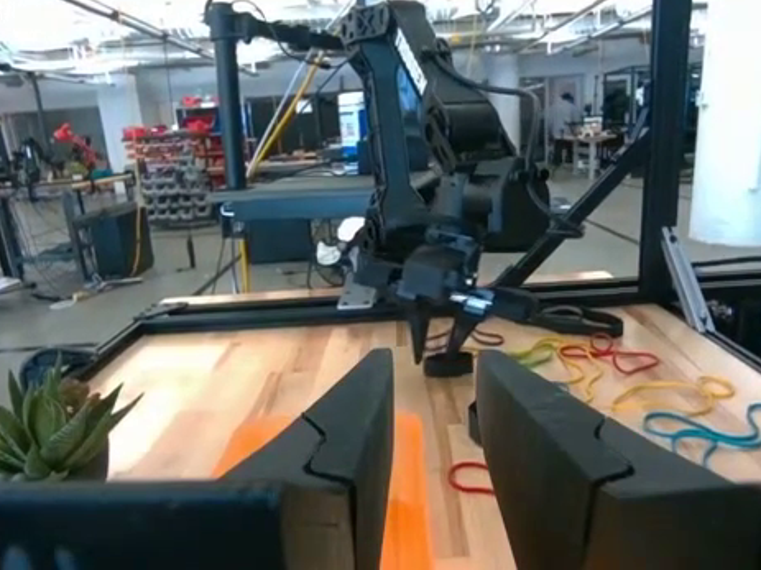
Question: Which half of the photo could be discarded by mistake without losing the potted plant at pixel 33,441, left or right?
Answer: right

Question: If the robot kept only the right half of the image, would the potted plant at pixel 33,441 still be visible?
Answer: no

